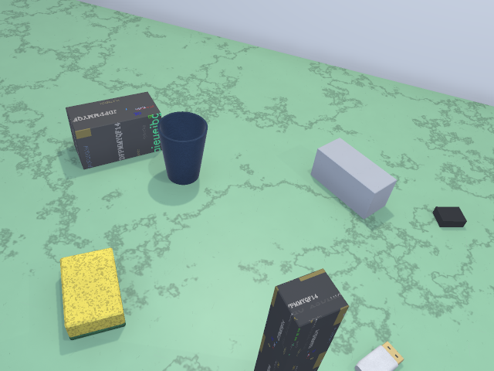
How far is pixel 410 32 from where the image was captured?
85.2 cm

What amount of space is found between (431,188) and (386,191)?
123 millimetres

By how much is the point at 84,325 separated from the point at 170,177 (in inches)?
9.95

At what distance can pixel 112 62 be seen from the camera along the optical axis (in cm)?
87.6

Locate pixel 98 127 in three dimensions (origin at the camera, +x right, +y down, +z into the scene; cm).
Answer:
(-20.9, -8.1, 61.8)

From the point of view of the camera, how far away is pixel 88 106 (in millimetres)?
648

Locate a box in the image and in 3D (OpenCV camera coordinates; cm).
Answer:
(353, 177), at (15.0, -1.1, 62.0)

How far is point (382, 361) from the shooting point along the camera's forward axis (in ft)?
1.564

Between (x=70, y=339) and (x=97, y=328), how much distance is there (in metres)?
0.031

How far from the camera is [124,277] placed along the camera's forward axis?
533 mm

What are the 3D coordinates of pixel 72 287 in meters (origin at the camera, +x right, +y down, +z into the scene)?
(-0.192, 0.111, 0.483)

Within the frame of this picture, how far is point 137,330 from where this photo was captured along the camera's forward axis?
19.19 inches

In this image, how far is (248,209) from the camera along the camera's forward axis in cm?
63.1

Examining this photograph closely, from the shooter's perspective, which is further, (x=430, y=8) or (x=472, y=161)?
(x=430, y=8)

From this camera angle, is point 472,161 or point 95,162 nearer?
point 95,162

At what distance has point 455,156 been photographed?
2.504 ft

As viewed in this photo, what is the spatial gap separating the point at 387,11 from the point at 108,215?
2.093ft

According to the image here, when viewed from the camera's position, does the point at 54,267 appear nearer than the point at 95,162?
Yes
